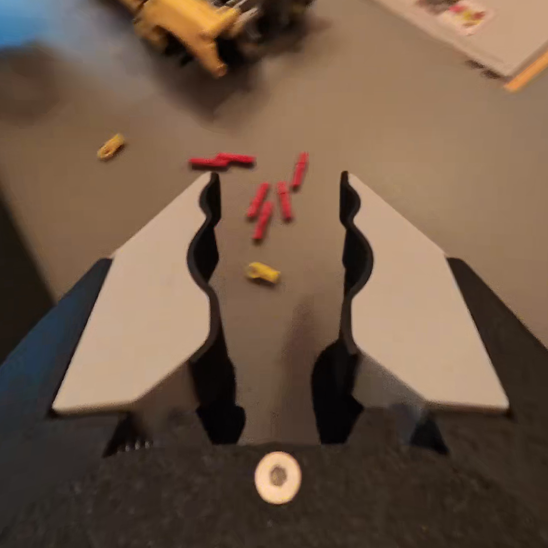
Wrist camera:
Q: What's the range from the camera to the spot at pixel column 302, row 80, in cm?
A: About 23.8 cm
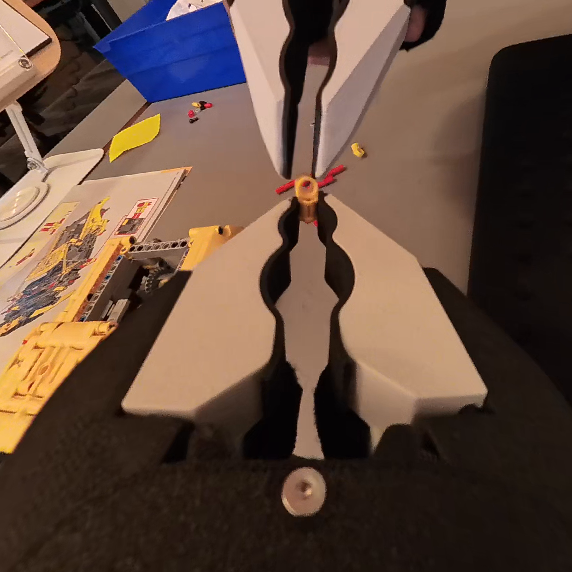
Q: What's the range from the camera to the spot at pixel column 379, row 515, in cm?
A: About 5.2 cm
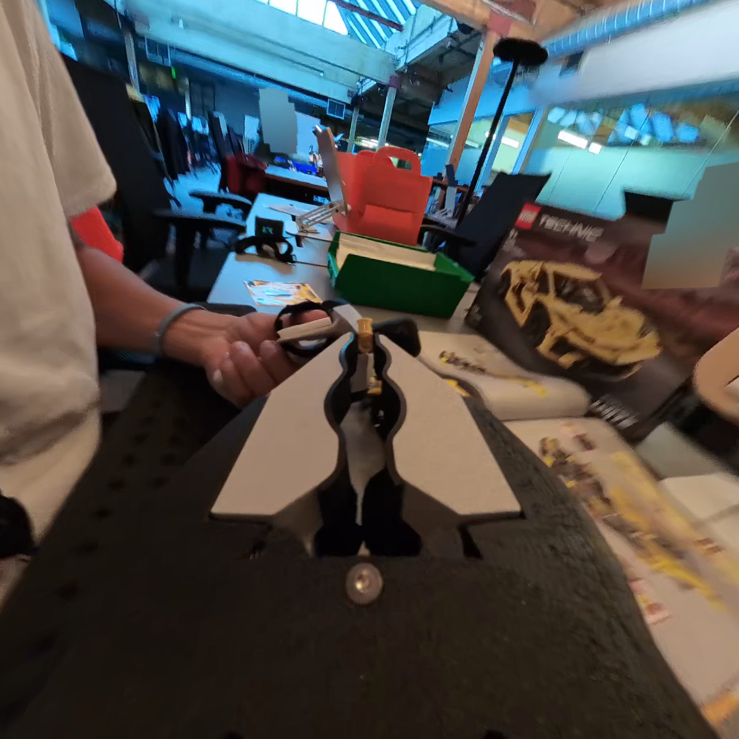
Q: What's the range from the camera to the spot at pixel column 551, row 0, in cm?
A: About 413.9 cm
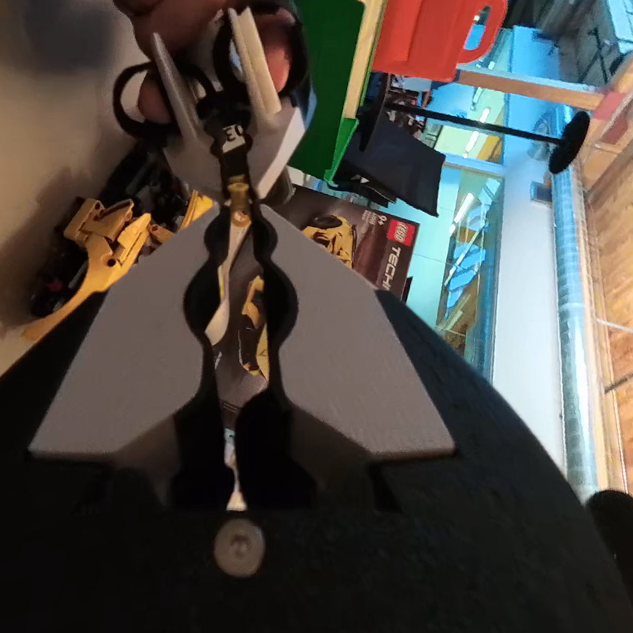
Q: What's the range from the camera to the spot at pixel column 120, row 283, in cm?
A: About 9.1 cm
